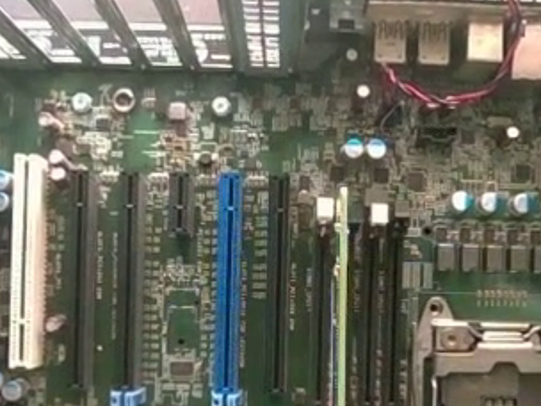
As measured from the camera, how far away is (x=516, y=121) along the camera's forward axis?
11.81 inches

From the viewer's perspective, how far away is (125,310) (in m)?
0.29

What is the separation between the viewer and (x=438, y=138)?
291 millimetres

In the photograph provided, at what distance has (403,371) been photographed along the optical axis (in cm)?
28.6

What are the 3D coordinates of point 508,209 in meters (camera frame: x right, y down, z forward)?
(0.101, 0.003, 0.295)

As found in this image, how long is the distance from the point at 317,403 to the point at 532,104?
0.16 meters

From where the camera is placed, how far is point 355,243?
29.1 centimetres

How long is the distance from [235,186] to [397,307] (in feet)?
0.28

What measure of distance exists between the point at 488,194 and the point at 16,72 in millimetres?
204

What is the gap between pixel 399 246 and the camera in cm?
28.8

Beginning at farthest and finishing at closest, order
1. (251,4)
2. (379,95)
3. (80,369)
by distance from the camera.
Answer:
1. (379,95)
2. (80,369)
3. (251,4)

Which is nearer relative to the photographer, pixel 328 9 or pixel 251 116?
pixel 328 9

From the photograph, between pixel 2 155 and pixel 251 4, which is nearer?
pixel 251 4

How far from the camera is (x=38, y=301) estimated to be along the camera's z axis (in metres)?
0.29

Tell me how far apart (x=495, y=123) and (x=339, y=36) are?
0.07 meters

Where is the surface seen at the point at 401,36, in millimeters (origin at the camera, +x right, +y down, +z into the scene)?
(53, -66, 289)

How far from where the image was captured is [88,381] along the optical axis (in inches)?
11.19

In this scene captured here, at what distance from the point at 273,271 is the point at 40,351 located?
0.10 meters

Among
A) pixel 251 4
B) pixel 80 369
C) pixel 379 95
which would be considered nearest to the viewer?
pixel 251 4

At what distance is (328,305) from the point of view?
28.9cm

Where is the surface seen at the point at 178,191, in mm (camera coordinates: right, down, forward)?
(-37, -4, 293)

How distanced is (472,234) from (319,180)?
69 millimetres

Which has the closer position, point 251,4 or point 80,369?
point 251,4
